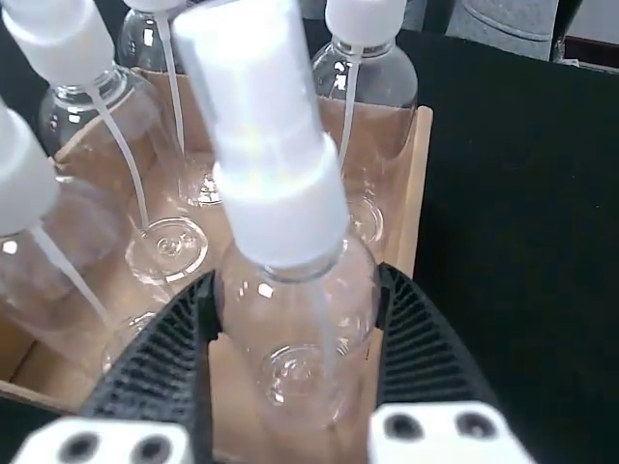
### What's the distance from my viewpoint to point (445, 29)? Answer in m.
0.465 m

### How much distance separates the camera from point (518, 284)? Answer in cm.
19.9 cm

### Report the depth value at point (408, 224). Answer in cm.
15.9 cm

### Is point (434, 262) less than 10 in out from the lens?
Yep

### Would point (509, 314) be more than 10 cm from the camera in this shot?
Yep

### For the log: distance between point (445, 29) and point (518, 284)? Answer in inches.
14.1 in

